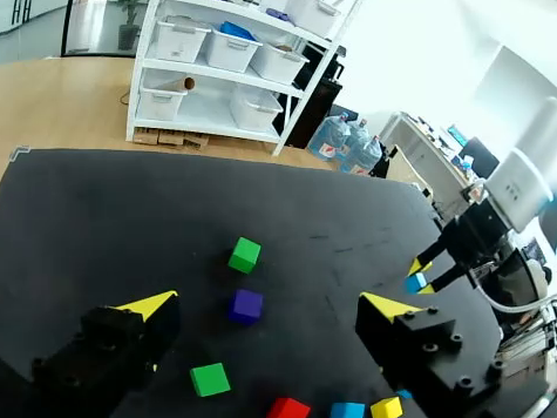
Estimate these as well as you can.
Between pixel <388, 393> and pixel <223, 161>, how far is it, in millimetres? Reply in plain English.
The distance is about 486 millimeters.
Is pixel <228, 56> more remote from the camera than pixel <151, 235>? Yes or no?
yes
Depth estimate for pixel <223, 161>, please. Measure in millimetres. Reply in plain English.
444 millimeters from the camera.
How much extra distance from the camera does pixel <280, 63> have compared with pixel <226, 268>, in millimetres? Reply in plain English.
by 1081 millimeters
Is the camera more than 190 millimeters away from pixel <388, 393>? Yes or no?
yes
